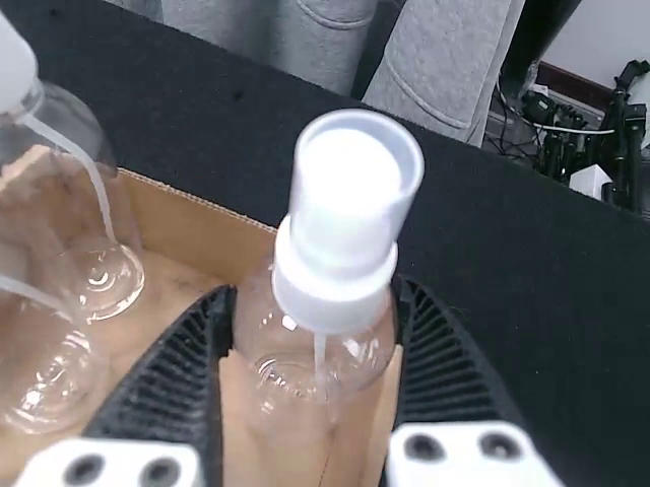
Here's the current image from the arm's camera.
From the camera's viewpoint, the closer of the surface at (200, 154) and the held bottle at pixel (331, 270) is the held bottle at pixel (331, 270).
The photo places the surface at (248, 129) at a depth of 25.0 centimetres.
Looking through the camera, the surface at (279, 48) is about 37.6 centimetres away.
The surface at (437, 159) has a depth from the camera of 25.9 centimetres.
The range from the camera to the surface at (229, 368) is 18.1 centimetres.
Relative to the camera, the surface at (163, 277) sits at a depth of 19.6 centimetres.
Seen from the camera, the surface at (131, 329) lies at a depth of 18.3 centimetres.
